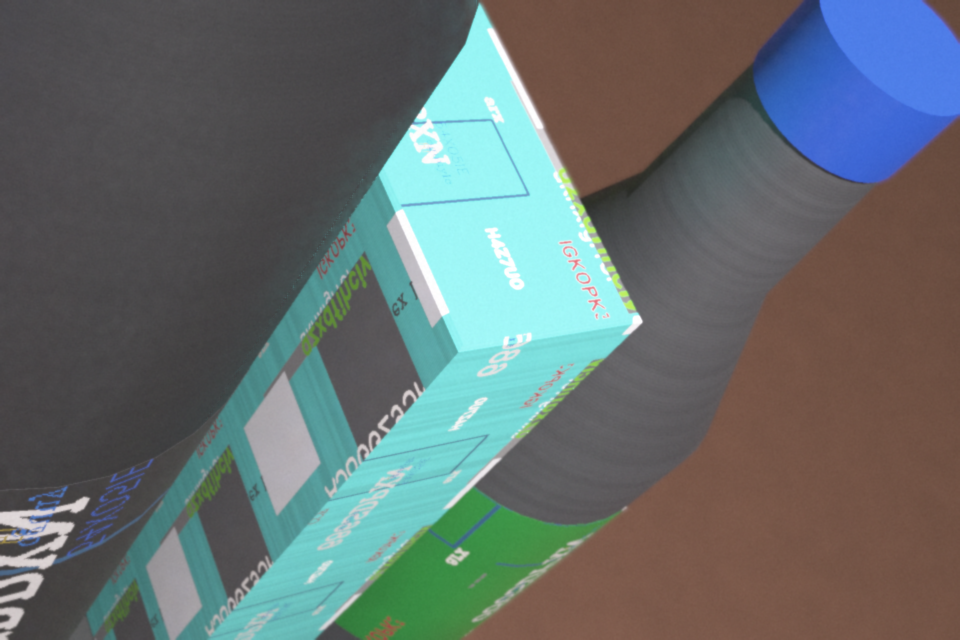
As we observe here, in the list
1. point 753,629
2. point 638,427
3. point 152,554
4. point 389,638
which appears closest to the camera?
point 638,427

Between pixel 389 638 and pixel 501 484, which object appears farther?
pixel 389 638

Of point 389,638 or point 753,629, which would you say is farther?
point 753,629

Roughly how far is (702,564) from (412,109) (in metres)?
1.57

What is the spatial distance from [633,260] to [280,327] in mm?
64

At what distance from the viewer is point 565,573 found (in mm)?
1565

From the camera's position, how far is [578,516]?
0.28 m

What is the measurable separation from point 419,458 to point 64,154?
11.6 centimetres

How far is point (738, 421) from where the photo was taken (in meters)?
1.83

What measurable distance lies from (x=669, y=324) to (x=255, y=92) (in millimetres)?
127

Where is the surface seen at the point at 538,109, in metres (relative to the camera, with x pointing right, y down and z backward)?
(0.084, -0.301, -1.978)

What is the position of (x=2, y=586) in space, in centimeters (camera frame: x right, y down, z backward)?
(-7.6, 4.2, -22.0)

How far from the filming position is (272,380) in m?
0.25

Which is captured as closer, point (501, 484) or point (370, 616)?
point (501, 484)

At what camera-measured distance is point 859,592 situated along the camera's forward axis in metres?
1.76

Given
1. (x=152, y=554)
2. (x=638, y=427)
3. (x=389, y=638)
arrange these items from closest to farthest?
(x=638, y=427)
(x=152, y=554)
(x=389, y=638)

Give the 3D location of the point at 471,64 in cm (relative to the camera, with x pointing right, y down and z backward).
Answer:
(-0.1, -4.3, -23.5)

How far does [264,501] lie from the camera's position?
0.846 ft

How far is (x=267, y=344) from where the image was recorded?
24.9 cm

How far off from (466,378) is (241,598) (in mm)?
87

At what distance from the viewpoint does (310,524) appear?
0.806ft

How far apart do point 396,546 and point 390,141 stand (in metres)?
0.14

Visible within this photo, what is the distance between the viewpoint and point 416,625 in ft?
1.06
